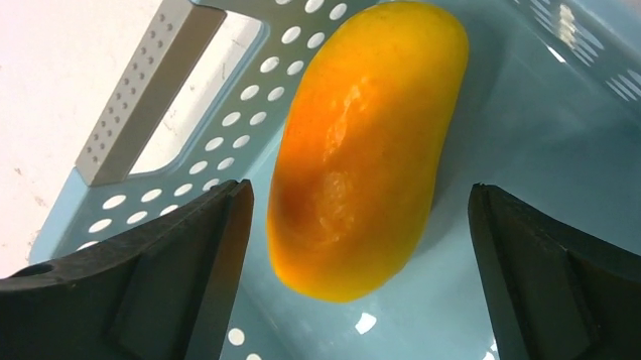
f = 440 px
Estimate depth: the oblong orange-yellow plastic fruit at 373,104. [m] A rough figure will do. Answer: Depth: 0.13 m.
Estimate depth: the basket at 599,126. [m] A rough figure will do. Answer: Depth: 0.15 m.
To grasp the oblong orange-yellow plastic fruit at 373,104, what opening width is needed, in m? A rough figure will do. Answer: I'd estimate 0.05 m.
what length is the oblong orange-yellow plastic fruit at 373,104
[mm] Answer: My estimate is 105 mm.
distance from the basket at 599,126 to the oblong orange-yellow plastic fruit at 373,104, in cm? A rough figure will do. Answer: 8 cm or so.
